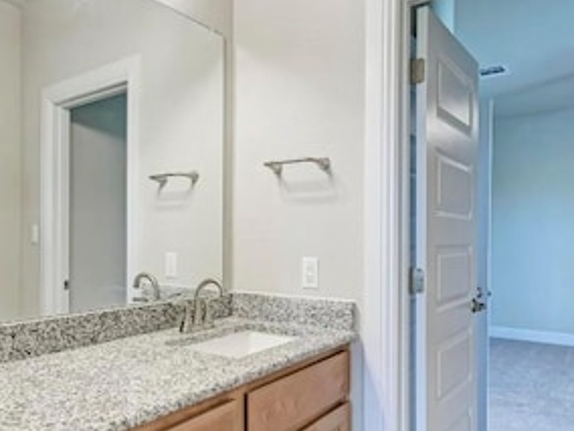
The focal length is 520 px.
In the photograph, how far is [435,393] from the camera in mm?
1876

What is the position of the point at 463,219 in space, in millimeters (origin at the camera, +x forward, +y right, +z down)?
(2207, 712, 21)

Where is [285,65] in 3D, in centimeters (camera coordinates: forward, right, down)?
(196, -2, -56)

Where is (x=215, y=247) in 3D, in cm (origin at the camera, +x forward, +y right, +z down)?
(199, -29, 13)

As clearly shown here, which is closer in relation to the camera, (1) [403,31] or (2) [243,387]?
(2) [243,387]

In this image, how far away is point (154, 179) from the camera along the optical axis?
188 cm

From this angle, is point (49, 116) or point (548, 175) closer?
point (49, 116)

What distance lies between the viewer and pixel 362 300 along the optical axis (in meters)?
1.77

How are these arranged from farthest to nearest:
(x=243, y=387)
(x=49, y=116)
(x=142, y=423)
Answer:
(x=49, y=116) > (x=243, y=387) > (x=142, y=423)

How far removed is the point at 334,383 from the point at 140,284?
29.7 inches

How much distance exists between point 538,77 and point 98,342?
4565 millimetres

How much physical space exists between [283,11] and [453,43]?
67cm

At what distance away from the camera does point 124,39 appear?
5.65ft

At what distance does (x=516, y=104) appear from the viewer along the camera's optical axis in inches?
226

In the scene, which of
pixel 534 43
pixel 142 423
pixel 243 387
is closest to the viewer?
pixel 142 423

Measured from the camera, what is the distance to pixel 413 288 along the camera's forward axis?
1789 millimetres

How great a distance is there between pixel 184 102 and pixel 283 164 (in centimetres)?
45

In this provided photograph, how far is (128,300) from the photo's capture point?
175 centimetres

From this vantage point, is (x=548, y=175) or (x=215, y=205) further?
(x=548, y=175)

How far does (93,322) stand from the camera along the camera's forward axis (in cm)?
153

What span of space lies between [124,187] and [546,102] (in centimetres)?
512

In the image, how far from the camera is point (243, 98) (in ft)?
6.77

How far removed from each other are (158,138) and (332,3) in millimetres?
784
